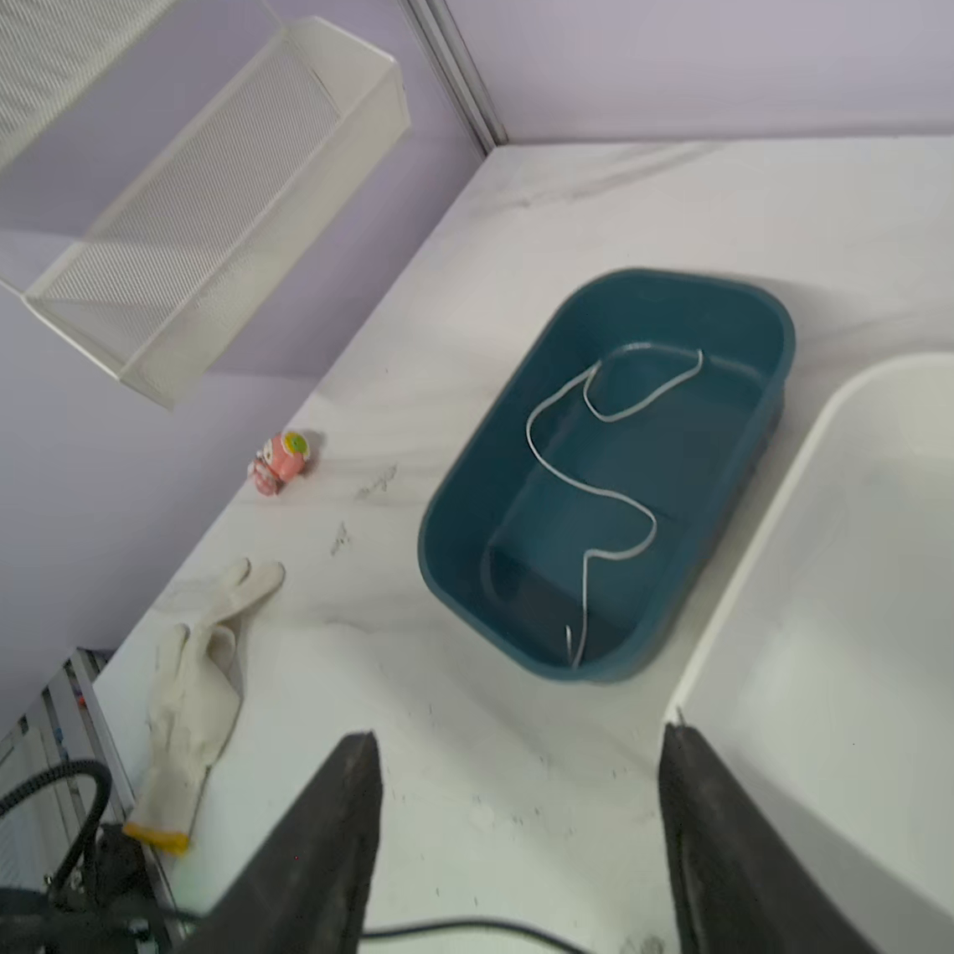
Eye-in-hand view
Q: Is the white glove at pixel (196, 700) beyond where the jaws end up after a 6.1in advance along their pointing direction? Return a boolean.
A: true
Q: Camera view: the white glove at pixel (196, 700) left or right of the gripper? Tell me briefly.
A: Should be left.
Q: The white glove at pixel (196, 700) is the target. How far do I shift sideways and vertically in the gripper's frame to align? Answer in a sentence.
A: You'd move 9.3in to the left and 10.7in down.
